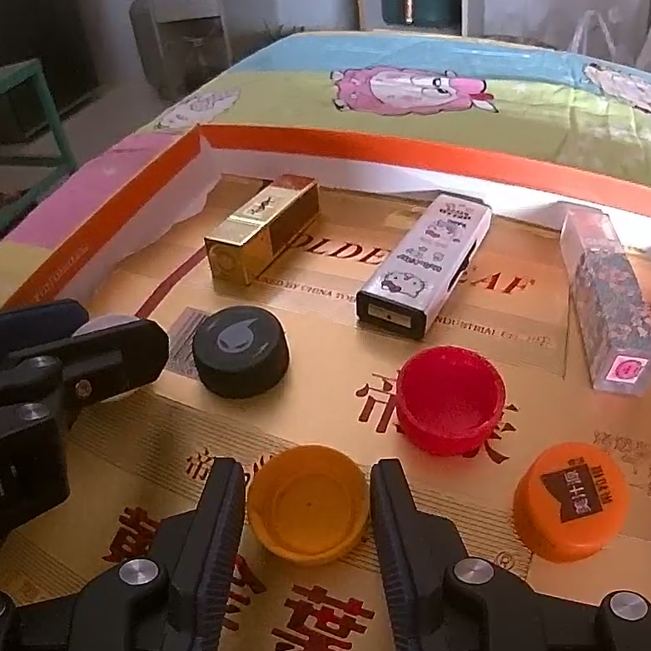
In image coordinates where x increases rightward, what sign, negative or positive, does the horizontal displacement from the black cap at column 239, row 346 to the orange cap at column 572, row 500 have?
Positive.

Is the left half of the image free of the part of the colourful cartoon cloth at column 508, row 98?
Yes.

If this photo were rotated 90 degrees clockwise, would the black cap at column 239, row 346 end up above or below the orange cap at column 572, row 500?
Above.

